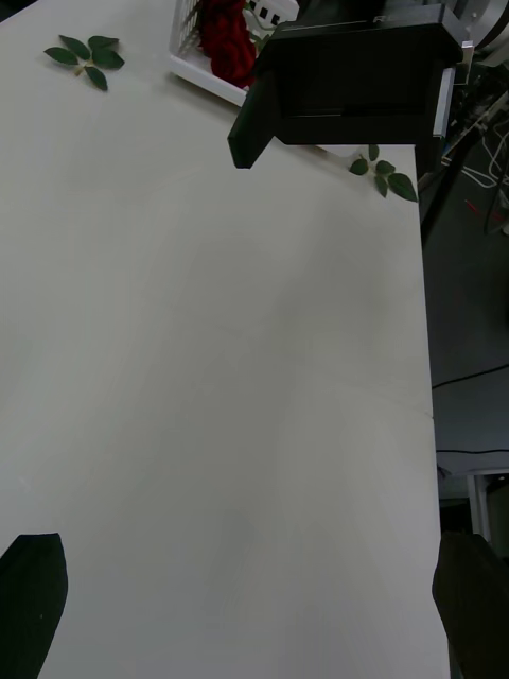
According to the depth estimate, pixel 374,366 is 52.6 cm from the camera.
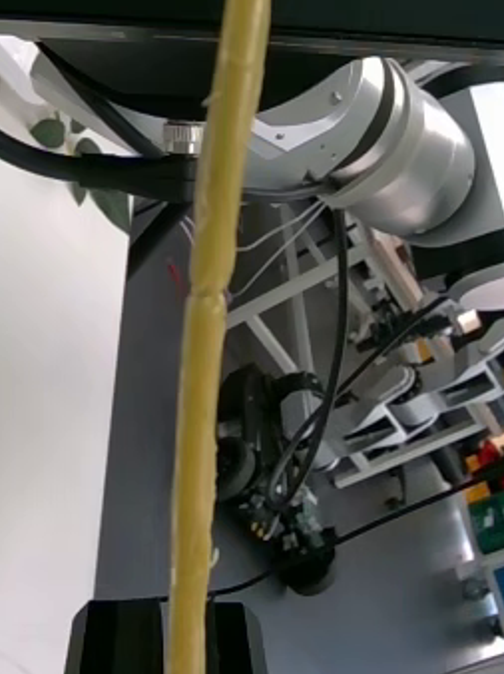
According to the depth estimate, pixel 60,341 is 57.9 cm from the camera.
